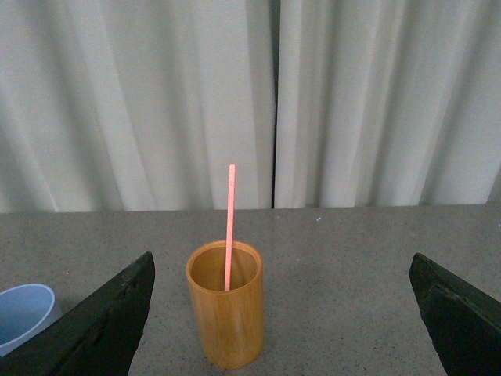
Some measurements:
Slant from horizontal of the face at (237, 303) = 90°
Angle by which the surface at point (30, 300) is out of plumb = 14°
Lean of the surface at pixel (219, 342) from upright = 2°
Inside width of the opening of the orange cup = 7.5 cm
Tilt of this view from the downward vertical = 61°
